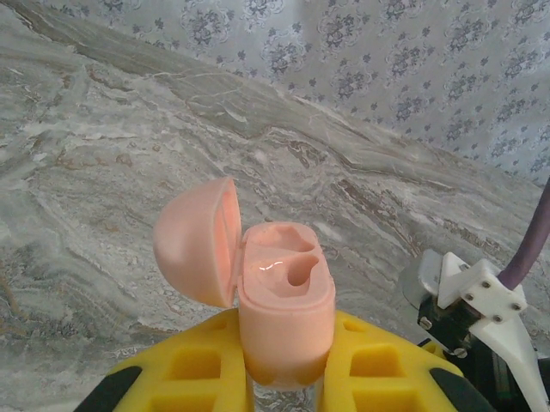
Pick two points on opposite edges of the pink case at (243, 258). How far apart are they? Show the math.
Physical size: about 4.7 cm
Edges: (185, 192), (327, 354)
Apparent size = sqrt((327 - 185)^2 + (354 - 192)^2) = 215 px
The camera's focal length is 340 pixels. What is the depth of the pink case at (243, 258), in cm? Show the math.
Distance from the camera = focal length * physical size / apparent size = 340 * 4.7 / 215 = 7.4 cm
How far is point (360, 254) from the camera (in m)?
0.337
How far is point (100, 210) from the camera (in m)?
0.253
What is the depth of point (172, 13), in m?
0.441
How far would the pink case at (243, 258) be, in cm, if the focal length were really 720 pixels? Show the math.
Distance from the camera = focal length * physical size / apparent size = 720 * 4.7 / 215 = 15.7 cm
